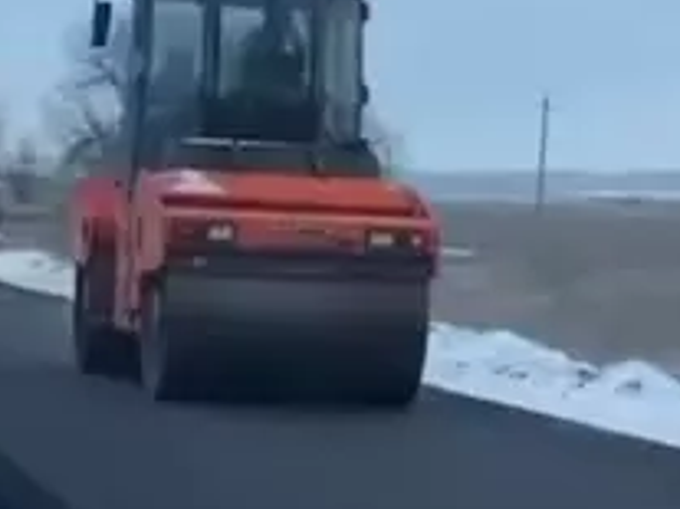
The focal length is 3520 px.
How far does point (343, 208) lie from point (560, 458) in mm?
3977

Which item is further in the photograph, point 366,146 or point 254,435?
point 366,146

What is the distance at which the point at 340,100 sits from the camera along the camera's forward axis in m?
25.3

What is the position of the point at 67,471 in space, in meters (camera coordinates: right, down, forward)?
(-1.37, 1.09, 17.60)

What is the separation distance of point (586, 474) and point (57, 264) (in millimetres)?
45974

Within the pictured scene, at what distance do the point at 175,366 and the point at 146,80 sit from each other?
8.84 ft

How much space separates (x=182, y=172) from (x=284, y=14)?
1845 millimetres

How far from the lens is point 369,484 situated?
17.6m

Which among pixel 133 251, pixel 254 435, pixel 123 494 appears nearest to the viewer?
pixel 123 494

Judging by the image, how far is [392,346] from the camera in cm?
2325

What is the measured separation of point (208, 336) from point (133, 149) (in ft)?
8.99

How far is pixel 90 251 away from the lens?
2698cm

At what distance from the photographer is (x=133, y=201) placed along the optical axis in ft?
81.9

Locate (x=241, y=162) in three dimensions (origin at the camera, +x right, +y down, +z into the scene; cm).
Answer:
(-69, -65, 2472)

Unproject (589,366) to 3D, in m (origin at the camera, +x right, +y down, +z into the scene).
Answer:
(2.11, 0.95, 29.90)

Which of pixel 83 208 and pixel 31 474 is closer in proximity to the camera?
pixel 31 474

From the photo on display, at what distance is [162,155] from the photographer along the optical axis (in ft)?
82.0

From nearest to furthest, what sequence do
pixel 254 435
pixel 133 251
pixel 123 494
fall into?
pixel 123 494 → pixel 254 435 → pixel 133 251

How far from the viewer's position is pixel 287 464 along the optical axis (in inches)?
735

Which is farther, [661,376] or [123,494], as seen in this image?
[661,376]

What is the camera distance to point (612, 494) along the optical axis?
689 inches

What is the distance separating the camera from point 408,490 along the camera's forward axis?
17285 mm

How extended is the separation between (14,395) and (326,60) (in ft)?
11.8
